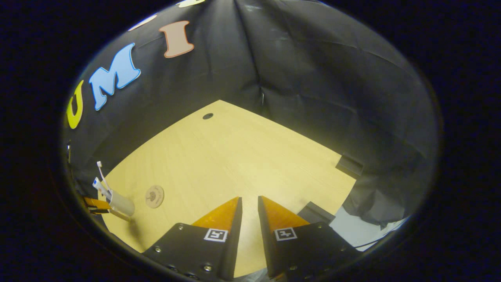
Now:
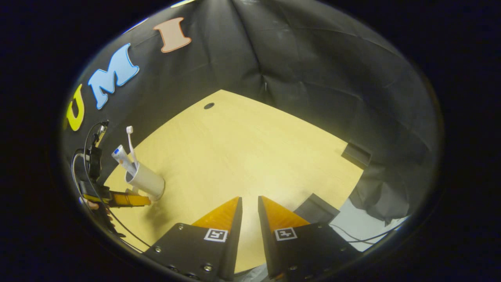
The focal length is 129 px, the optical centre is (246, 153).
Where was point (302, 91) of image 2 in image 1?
[298, 103]
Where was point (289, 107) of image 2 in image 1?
[284, 119]
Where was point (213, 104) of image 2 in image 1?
[211, 114]
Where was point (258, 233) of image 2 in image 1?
[257, 235]
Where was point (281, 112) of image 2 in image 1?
[278, 125]
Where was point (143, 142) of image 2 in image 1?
[139, 148]
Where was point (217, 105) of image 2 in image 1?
[215, 115]
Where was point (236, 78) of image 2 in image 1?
[235, 89]
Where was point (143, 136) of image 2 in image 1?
[140, 143]
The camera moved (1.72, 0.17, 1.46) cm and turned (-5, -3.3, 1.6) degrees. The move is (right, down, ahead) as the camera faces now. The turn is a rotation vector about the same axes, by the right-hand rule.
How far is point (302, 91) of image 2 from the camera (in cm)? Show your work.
Match in image 1: (298, 103)
Lens distortion: too large to triangulate
Depth ~ 54.5 cm
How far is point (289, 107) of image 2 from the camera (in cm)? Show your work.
Match in image 1: (284, 119)
Lens distortion: too large to triangulate
Depth ~ 72.0 cm
